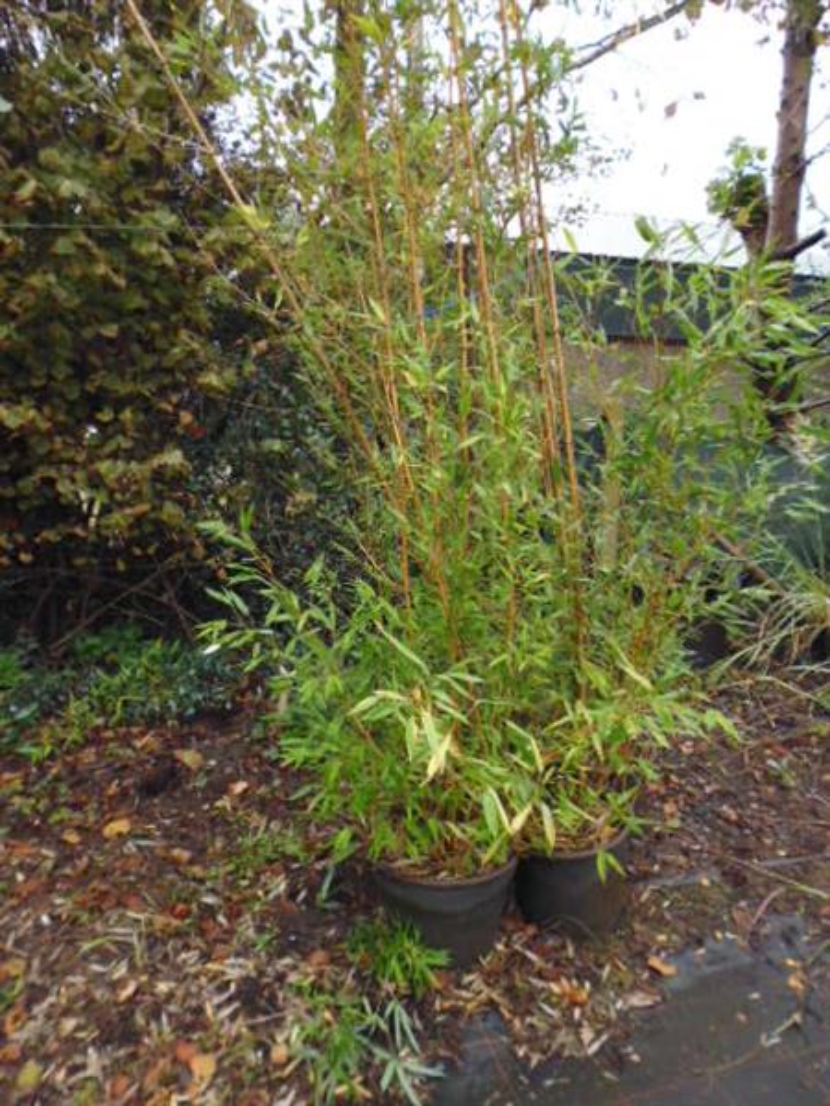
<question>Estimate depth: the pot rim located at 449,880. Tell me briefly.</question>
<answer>The pot rim located at 449,880 lies at roughly 2.188 m from the camera.</answer>
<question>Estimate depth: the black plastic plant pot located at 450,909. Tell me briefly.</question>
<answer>The black plastic plant pot located at 450,909 lies at roughly 2.204 m from the camera.</answer>
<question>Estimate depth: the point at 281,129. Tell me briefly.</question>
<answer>The point at 281,129 lies at roughly 2.196 m from the camera.</answer>
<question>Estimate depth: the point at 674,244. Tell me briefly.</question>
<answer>The point at 674,244 lies at roughly 2.135 m from the camera.</answer>
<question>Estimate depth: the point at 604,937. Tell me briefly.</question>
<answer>The point at 604,937 lies at roughly 2.409 m from the camera.</answer>
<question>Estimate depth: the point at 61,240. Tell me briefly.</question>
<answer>The point at 61,240 lies at roughly 3.054 m from the camera.</answer>
